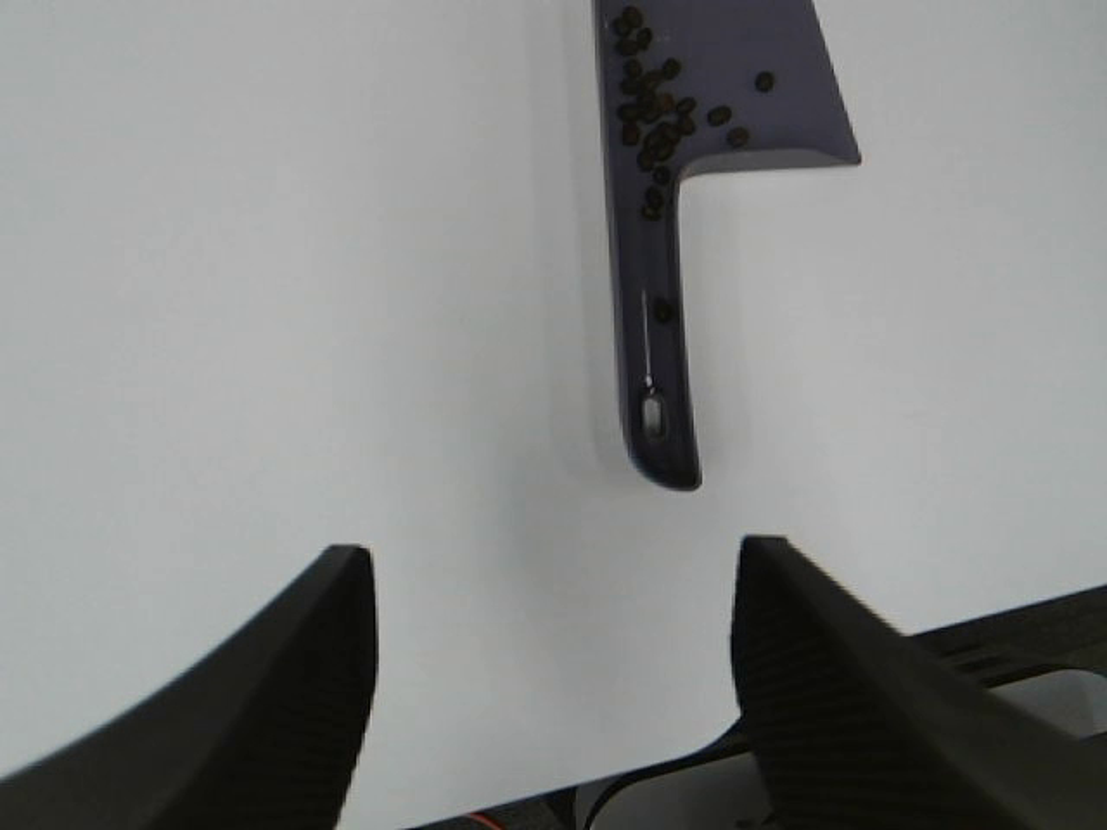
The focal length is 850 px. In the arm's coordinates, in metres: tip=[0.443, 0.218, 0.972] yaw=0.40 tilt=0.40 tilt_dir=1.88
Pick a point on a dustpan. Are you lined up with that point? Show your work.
Dustpan: pixel (744, 89)
Spot straight below the gripper: (517, 472)
Offset right in the picture: about 0.100 m
Offset up in the picture: about 0.173 m
Picture right, in the arm's axes = (cos(yaw), sin(yaw)) = (cos(0.40), sin(0.40)) = (0.921, 0.389)
Picture up, in the arm's axes = (-sin(yaw), cos(yaw)) = (-0.389, 0.921)
Move = offset right * picture right + offset up * picture up = 0.100 * (0.921, 0.389) + 0.173 * (-0.389, 0.921) = (0.025, 0.198) m
Goal = tip + move = (0.443, 0.218) + (0.025, 0.198) = (0.468, 0.416) m
Distance to move = sqrt(0.025^2 + 0.198^2) = 0.200 m
Lined up (within 0.02 m)? 0.200 >= 0.02, so no
